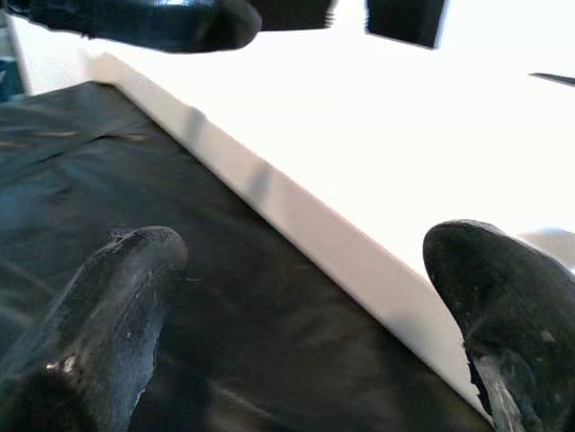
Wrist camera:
The distance from the camera to the spot at pixel [308, 418] is 137 millimetres.
The distance from the camera to the spot at pixel [100, 423] is 62 millimetres.
The distance from the camera to the spot at pixel [163, 241] is 89 millimetres.
The distance from the camera to the spot at pixel [142, 116] is 345 millimetres.
The distance from the camera to the spot at pixel [118, 355] is 66 millimetres.
